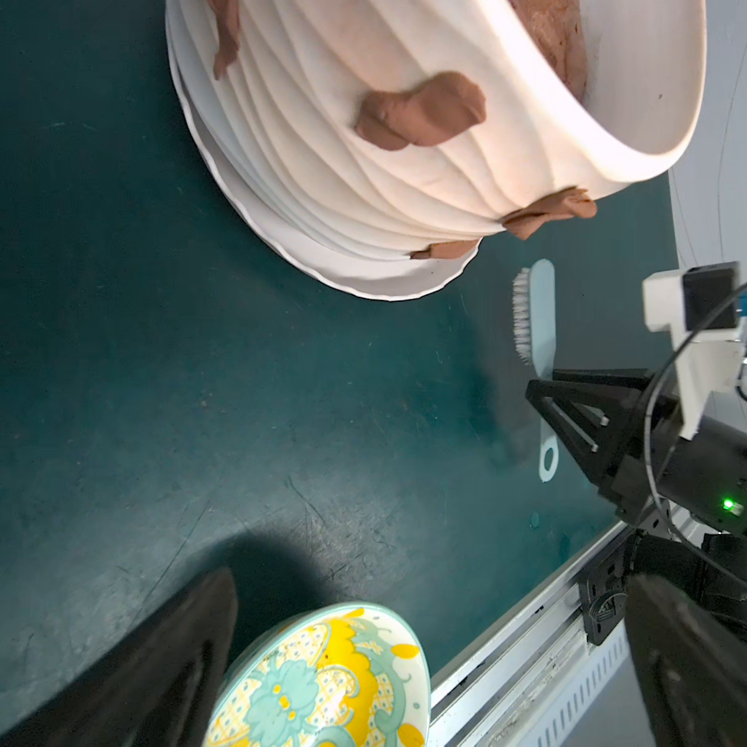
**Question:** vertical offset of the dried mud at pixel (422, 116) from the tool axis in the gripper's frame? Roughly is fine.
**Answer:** 9 centimeters up.

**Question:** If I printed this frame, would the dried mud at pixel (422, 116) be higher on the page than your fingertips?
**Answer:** Yes.

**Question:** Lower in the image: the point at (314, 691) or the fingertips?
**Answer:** The point at (314, 691).

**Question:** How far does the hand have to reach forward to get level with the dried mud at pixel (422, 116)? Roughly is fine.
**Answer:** Approx. 7 centimeters.

